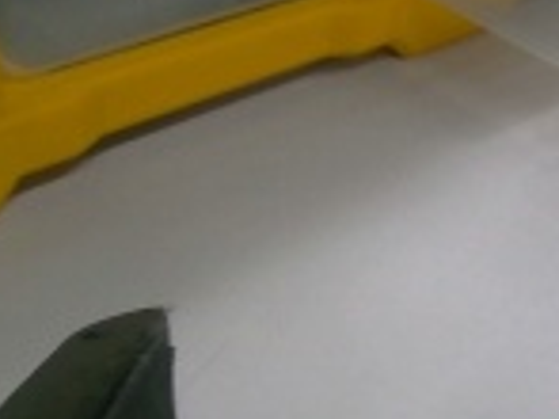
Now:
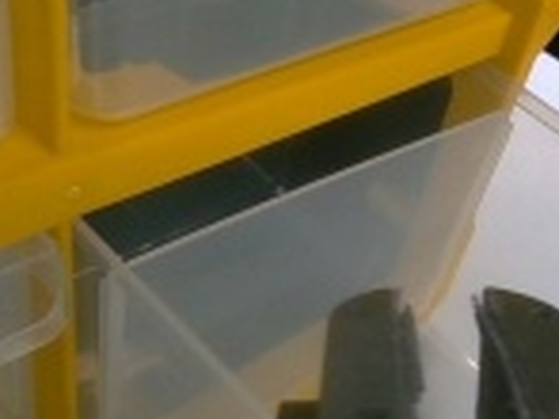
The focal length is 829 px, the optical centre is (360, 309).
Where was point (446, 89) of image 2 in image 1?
out of view
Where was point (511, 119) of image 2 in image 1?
out of view
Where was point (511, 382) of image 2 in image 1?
on the gripper
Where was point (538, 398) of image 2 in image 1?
on the gripper
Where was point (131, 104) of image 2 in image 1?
out of view
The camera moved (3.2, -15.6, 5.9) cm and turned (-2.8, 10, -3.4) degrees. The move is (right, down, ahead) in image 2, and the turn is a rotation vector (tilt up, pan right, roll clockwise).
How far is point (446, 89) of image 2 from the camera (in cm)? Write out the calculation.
Same point in image 1: out of view, so can't triangulate
Depth by eye ≈ 20.5 cm
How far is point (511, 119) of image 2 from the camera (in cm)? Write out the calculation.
Same point in image 1: out of view, so can't triangulate
Depth by eye ≈ 20.6 cm
